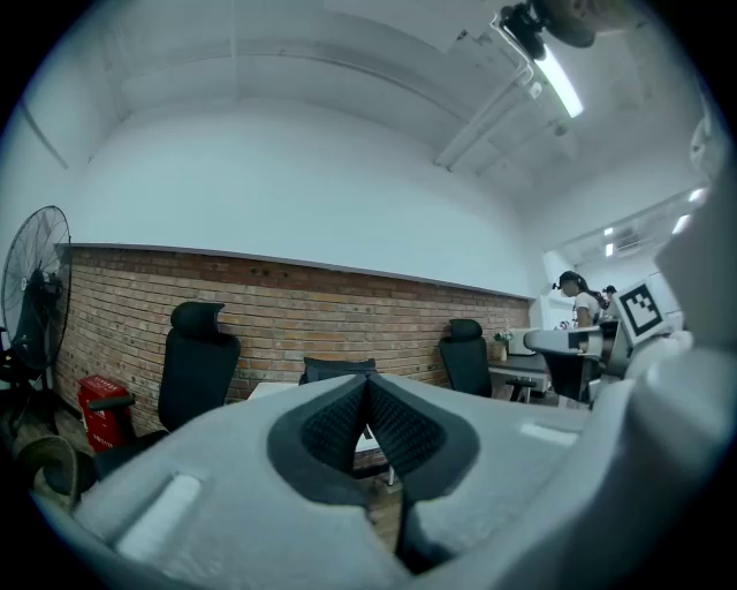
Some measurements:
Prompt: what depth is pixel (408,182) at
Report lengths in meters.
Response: 1.25 m.

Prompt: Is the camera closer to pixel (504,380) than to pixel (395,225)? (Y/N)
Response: N.

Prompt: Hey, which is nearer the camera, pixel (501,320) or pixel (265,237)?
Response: Pixel (265,237).

